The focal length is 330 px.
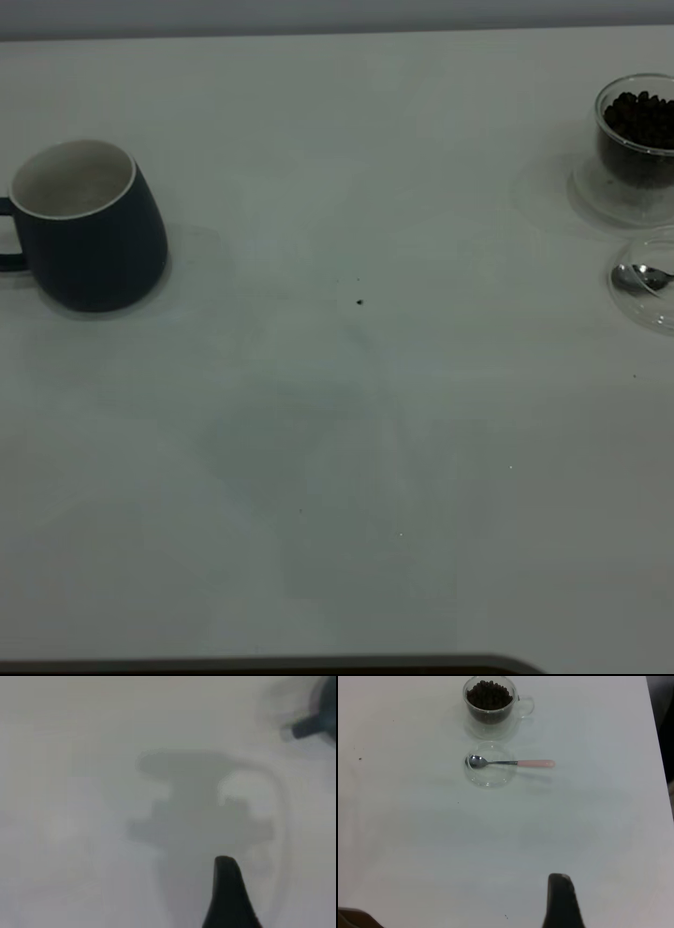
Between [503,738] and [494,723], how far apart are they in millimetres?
36

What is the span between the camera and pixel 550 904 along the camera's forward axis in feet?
0.33

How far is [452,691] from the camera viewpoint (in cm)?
63.3

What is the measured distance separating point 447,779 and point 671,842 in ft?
1.17

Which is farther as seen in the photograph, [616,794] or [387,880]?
[616,794]

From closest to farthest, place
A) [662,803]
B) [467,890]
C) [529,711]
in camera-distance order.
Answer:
[467,890]
[662,803]
[529,711]

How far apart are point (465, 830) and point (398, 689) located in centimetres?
32.1

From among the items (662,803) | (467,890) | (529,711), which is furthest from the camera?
(529,711)

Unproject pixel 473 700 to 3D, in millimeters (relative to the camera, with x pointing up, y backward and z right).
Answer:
(163, -536, -53)

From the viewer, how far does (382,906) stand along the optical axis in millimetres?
438

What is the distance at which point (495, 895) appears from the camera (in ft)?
1.48

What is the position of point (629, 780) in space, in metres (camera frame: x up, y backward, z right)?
(0.035, -0.551, 0.203)

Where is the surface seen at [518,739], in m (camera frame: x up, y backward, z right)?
(0.110, -0.585, 0.022)

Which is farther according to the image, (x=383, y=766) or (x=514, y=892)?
(x=383, y=766)

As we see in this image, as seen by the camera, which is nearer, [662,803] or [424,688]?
[662,803]

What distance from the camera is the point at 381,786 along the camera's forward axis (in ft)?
1.73

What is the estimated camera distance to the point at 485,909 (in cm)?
44.2

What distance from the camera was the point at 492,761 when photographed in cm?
55.9

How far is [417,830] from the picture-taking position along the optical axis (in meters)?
0.49

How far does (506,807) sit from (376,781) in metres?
0.21

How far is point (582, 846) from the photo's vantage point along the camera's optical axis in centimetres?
49.1

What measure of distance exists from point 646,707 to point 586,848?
1.049 feet

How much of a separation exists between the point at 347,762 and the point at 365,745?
0.04m
